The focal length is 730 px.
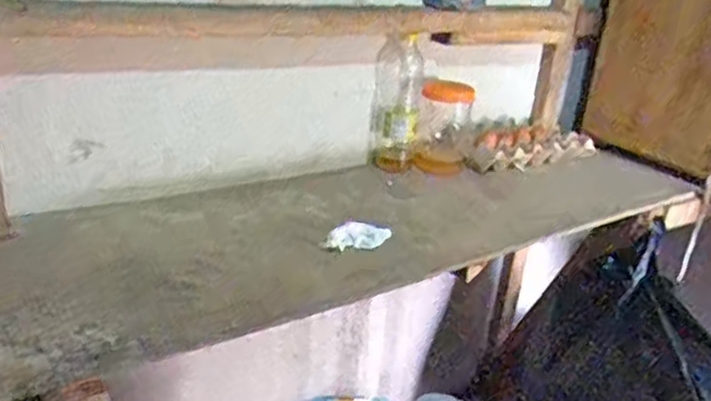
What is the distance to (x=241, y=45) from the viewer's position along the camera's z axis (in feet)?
3.895

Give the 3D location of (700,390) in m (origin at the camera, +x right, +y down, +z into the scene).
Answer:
(0.664, 0.365, 1.407)

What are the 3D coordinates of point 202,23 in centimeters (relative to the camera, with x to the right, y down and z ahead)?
(-24.1, -27.9, 115.5)

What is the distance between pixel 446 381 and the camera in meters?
2.025

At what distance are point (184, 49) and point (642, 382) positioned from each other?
114.2 centimetres

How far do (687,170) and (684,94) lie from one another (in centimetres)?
16.4

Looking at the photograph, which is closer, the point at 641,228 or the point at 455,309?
the point at 641,228

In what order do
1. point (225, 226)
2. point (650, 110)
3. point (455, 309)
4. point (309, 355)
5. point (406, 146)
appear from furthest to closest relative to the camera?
point (455, 309)
point (650, 110)
point (309, 355)
point (406, 146)
point (225, 226)

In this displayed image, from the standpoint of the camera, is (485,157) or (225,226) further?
(485,157)

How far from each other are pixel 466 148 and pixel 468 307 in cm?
60.9

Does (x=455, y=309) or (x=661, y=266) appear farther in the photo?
(x=455, y=309)

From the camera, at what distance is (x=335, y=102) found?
1329 millimetres

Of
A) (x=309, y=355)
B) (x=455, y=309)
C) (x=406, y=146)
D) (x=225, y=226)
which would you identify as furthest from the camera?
(x=455, y=309)

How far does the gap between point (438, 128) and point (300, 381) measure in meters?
0.601

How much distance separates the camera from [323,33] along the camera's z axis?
4.075 ft

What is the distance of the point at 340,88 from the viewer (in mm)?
1328

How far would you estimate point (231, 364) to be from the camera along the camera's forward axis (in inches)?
57.01

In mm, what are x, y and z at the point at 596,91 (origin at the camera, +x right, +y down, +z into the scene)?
(615, -277, 1864)

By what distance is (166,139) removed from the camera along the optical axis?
47.68 inches

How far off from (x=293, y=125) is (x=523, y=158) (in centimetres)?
48.6

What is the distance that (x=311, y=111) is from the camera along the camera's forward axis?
129.4 cm

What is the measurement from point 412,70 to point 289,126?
28.3cm

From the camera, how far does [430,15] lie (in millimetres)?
1370
